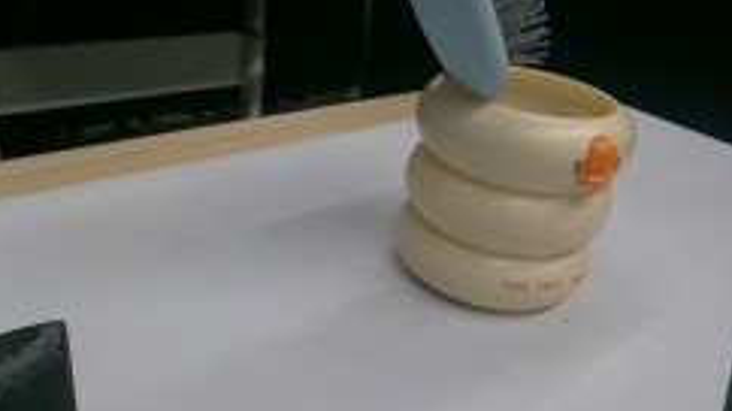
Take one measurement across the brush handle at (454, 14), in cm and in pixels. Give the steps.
Physical size: about 2.9 cm
Opposite edges: (423, 25), (492, 2)
Size in the image = sqrt((492 - 423)^2 + (25 - 2)^2) = 73 px
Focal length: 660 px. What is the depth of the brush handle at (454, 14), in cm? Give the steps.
Distance from the camera = focal length * physical size / size in the image = 660 * 2.9 / 73 = 26.2 cm
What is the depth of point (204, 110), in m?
2.202
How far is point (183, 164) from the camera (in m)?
0.428
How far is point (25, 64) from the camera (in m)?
1.508
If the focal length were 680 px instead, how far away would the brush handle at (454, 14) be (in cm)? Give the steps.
Distance from the camera = focal length * physical size / size in the image = 680 * 2.9 / 73 = 27.0 cm
